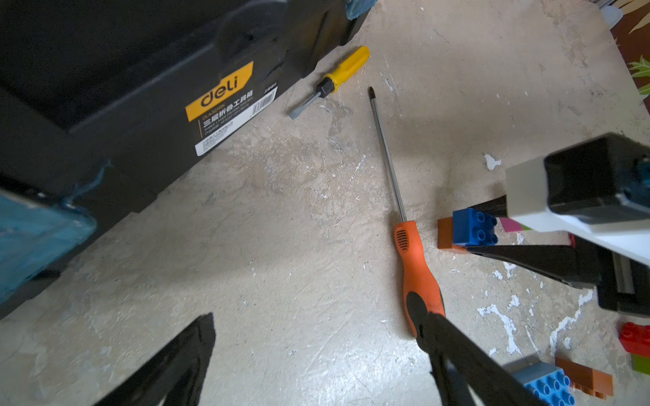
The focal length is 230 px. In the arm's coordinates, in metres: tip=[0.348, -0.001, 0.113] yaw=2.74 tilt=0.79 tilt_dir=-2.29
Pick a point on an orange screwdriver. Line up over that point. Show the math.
Orange screwdriver: pixel (420, 282)
Spot straight below the gripper: (286, 297)
Error right in the picture ≈ 0.115 m
Error up in the picture ≈ 0.010 m
Picture right, in the arm's axes = (cos(yaw), sin(yaw)) = (cos(2.74), sin(2.74)) = (-0.920, 0.391)
Picture up, in the arm's axes = (-sin(yaw), cos(yaw)) = (-0.391, -0.920)
Move = error right × picture right + error up × picture up = 0.115 × (-0.920, 0.391) + 0.010 × (-0.391, -0.920) = (-0.110, 0.036) m
Target = tip + move = (0.348, -0.001) + (-0.110, 0.036) = (0.238, 0.035) m
Length of the move = √((-0.110)² + 0.036²) = 0.116 m
Already lined up (within 0.02 m)? 0.116 ≥ 0.02, so no
